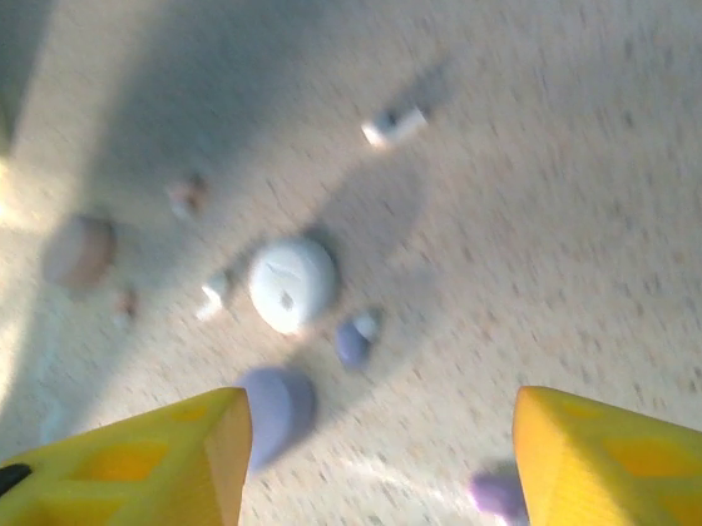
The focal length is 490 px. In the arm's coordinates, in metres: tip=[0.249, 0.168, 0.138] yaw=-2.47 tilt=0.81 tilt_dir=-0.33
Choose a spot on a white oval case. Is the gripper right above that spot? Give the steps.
White oval case: at (293, 282)
Going straight down, the gripper lands at: (534, 365)
Gap right in the image ≈ -0.109 m
Gap up in the image ≈ 0.039 m
Image right, in the arm's axes = (cos(yaw), sin(yaw)) = (cos(-2.47), sin(-2.47)) = (-0.783, -0.622)
Image up, in the arm's axes = (-sin(yaw), cos(yaw)) = (0.622, -0.783)
Move = gap right * image right + gap up * image up = -0.109 * (-0.783, -0.622) + 0.039 * (0.622, -0.783) = (0.110, 0.037) m
Goal = tip + move = (0.249, 0.168) + (0.110, 0.037) = (0.359, 0.205) m
Distance to move = sqrt(0.110^2 + 0.037^2) = 0.116 m
Lined up (within 0.02 m)? 0.116 >= 0.02, so no
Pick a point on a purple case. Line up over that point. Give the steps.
Purple case: at (275, 411)
Going straight down, the gripper lands at: (534, 365)
Gap right in the image ≈ -0.118 m
Gap up in the image ≈ -0.023 m
Image right, in the arm's axes = (cos(yaw), sin(yaw)) = (cos(-2.47), sin(-2.47)) = (-0.783, -0.622)
Image up, in the arm's axes = (-sin(yaw), cos(yaw)) = (0.622, -0.783)
Move = gap right * image right + gap up * image up = -0.118 * (-0.783, -0.622) + (-0.023) * (0.622, -0.783) = (0.078, 0.091) m
Goal = tip + move = (0.249, 0.168) + (0.078, 0.091) = (0.327, 0.259) m
Distance to move = sqrt(0.078^2 + 0.091^2) = 0.120 m
Lined up to begin with (within 0.02 m)? 0.120 >= 0.02, so no
